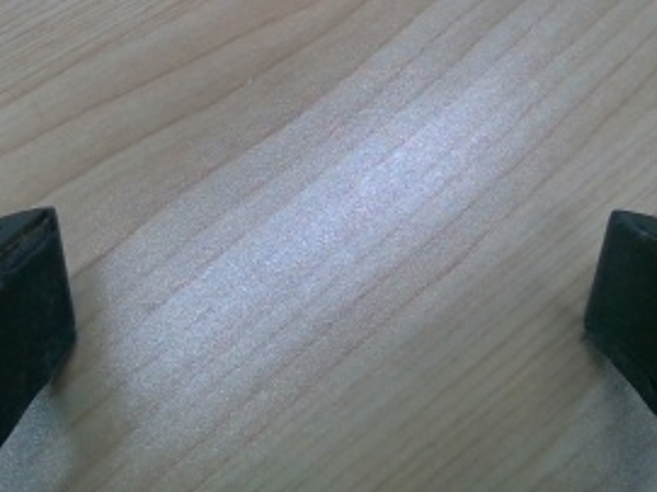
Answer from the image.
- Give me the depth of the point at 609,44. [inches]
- Approximately 5.0 in
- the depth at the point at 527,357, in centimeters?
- Approximately 9.8 cm
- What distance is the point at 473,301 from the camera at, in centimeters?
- Approximately 10.1 cm
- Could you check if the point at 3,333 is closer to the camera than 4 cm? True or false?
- False
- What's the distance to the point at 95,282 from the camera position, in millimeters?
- Approximately 96 mm
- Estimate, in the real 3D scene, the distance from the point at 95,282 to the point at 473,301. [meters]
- Approximately 0.071 m
